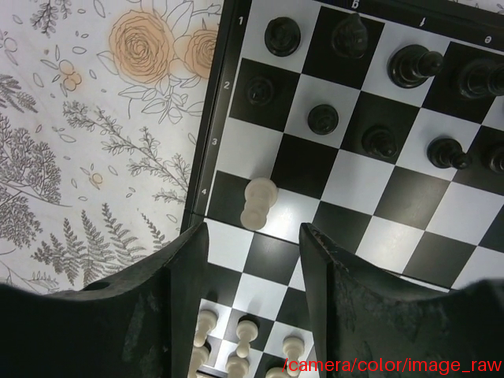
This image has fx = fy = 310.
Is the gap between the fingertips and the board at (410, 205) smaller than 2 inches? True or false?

false

